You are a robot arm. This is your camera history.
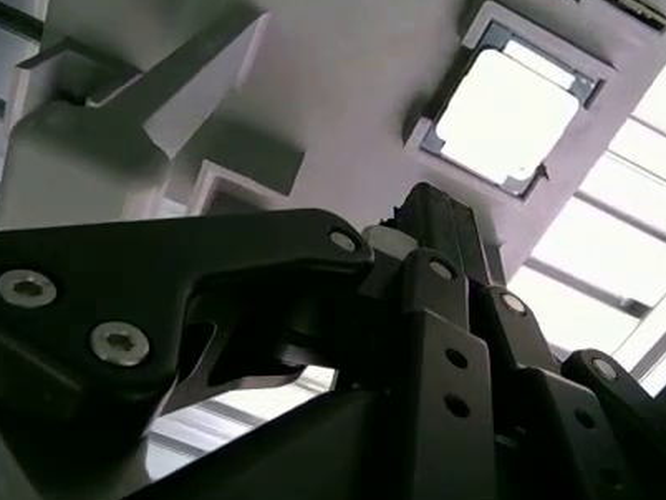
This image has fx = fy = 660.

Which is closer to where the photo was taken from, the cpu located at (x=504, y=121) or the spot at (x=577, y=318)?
the cpu located at (x=504, y=121)
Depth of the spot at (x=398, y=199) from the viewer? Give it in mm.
roughly 282 mm
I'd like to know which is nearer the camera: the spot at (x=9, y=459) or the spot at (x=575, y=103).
the spot at (x=9, y=459)
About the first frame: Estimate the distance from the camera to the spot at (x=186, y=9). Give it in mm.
roughly 252 mm
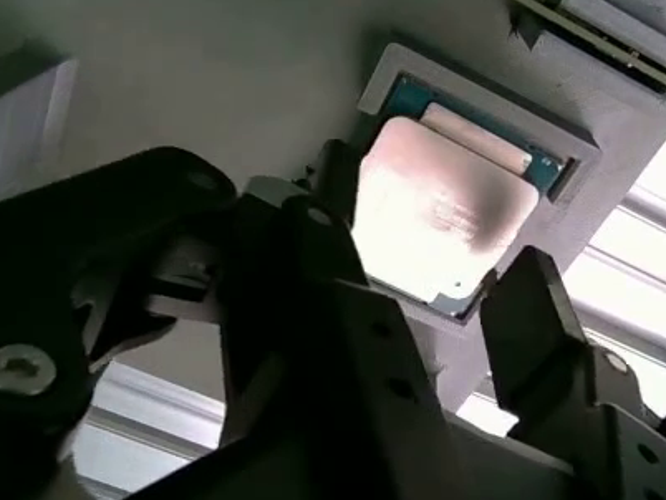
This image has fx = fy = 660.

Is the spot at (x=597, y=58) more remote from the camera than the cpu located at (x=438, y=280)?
no
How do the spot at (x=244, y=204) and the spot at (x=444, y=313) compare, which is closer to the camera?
the spot at (x=244, y=204)
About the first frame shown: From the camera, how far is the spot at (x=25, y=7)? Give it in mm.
roughly 265 mm
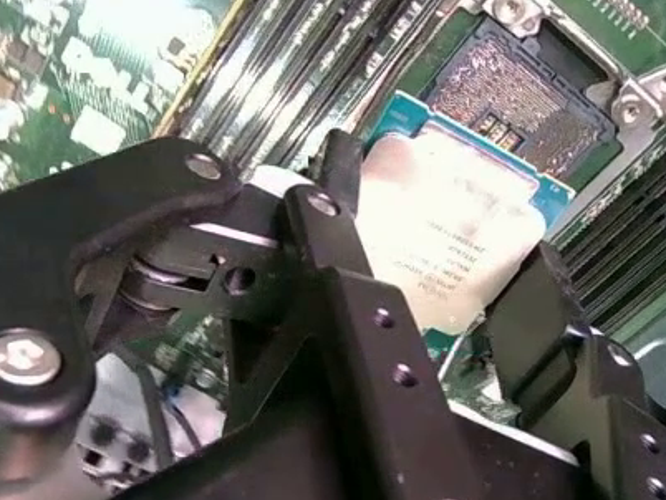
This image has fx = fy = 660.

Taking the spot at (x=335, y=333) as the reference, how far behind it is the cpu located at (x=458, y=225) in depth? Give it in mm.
roughly 60 mm
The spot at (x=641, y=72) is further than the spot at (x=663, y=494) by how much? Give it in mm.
roughly 99 mm
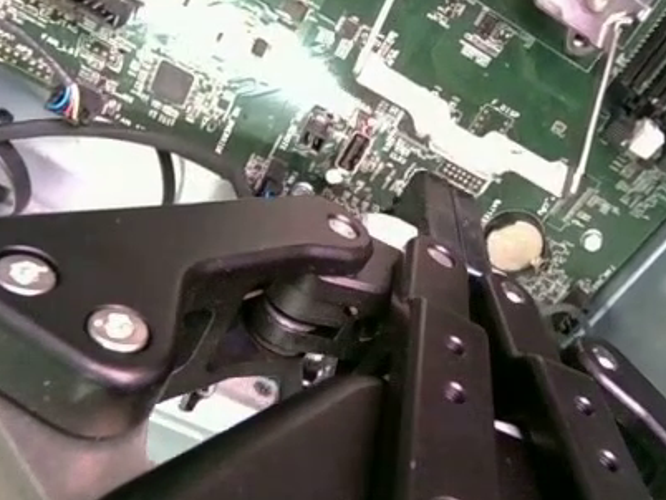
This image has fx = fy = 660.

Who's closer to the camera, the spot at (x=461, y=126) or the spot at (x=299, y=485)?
the spot at (x=299, y=485)
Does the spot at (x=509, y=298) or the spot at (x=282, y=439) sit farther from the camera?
the spot at (x=509, y=298)
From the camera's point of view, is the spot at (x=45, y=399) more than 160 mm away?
no
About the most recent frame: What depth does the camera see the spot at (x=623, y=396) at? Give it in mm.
roughly 107 mm
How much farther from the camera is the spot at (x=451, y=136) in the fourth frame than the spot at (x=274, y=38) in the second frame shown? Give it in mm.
48 mm
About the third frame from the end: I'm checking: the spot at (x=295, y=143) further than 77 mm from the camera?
yes
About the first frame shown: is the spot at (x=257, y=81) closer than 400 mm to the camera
yes
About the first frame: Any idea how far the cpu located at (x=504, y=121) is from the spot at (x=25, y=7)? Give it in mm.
roughly 189 mm
